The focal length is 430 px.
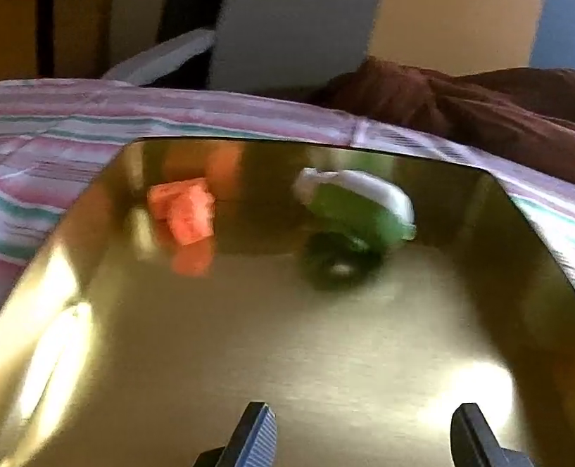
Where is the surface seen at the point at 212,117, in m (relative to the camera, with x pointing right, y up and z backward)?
(-0.087, 0.132, -0.473)

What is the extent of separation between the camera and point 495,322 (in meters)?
0.24

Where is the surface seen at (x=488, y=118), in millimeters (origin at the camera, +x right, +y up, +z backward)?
(244, 153, -492)

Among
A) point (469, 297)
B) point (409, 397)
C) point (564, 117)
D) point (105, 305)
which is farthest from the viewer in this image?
point (564, 117)

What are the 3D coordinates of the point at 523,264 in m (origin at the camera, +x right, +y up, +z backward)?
(0.150, -0.017, -0.247)

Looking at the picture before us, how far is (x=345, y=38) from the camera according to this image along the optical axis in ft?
3.09

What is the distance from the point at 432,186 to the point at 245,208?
141mm

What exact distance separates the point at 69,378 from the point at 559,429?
25.5 centimetres

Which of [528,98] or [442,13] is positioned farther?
[442,13]

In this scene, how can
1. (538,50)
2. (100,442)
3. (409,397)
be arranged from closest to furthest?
(100,442) < (409,397) < (538,50)

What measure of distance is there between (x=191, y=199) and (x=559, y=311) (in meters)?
0.24

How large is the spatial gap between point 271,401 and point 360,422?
43mm

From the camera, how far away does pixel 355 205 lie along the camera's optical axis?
26.4 centimetres

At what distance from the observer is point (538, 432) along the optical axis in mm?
177

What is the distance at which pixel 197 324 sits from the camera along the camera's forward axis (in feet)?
0.75

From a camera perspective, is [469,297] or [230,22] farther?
[230,22]

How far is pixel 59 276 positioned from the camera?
21.1cm

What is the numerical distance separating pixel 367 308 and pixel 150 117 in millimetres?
347

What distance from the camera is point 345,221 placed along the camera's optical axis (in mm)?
269

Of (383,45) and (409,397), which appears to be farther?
(383,45)

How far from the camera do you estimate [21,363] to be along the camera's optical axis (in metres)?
0.17

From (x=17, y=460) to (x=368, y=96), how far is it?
50.4 centimetres

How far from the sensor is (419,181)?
314 millimetres
